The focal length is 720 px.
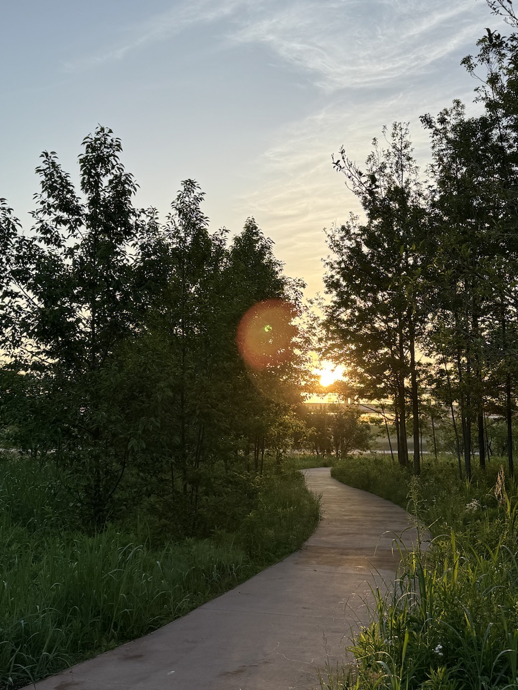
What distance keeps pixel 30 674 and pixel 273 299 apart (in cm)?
1279

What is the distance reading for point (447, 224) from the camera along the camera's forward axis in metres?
14.0

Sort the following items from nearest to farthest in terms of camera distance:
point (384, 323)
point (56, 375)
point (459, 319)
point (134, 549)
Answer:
1. point (459, 319)
2. point (134, 549)
3. point (56, 375)
4. point (384, 323)

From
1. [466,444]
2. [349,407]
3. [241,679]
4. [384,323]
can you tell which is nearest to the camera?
[241,679]

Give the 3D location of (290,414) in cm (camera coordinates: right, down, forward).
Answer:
(68, 147, 1529)

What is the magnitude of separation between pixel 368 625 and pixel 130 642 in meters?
1.95

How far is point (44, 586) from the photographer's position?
6059 mm

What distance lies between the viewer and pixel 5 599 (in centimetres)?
573

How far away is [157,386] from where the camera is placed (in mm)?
8889

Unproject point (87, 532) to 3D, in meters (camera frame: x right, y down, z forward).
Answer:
(-2.03, 2.23, 8.71)

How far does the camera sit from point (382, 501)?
57.0ft

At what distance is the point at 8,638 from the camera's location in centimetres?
523

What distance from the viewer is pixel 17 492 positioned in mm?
11469

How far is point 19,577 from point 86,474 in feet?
8.47

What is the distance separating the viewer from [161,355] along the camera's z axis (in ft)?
29.6

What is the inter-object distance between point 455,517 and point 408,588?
383 cm

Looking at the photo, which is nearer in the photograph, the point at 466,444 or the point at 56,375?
the point at 56,375

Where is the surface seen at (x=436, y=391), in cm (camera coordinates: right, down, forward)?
(396, 105, 1597)

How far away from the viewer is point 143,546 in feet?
25.2

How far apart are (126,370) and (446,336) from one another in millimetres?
4378

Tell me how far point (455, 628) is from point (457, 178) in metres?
10.8

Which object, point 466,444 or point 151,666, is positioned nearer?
point 151,666
